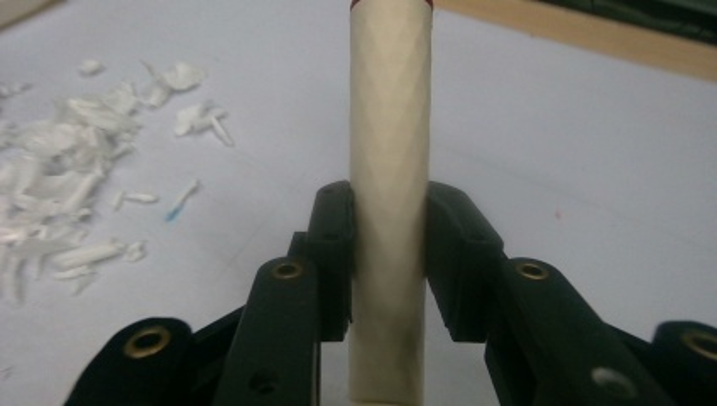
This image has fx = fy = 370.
What's the front-to-back distance from pixel x=530, y=296 to pixel x=470, y=389, relative to the camera?
A. 15 cm
B. 9 cm
C. 28 cm
Answer: B.
What distance separates pixel x=411, y=192 from pixel x=470, y=389?
A. 7 cm
B. 10 cm
C. 5 cm
Answer: B.
depth check: pixel x=210, y=85 vs pixel x=257, y=173, which is farther
A. pixel x=257, y=173
B. pixel x=210, y=85
Answer: B.
How much is the distance from pixel x=210, y=85 to pixel x=530, y=296?
A. 56 cm
B. 26 cm
Answer: B.
Find the real distance, not the image one, between pixel x=673, y=131 and pixel x=257, y=173.
A. 14 cm
B. 51 cm
C. 27 cm
D. 7 cm
Answer: C.
Tell me the distance from the camera to pixel x=673, y=131.
A. 24 cm
B. 46 cm
Answer: A.
From this vantage point, how far off is pixel x=411, y=192?
A. 5 cm
B. 9 cm
Answer: B.
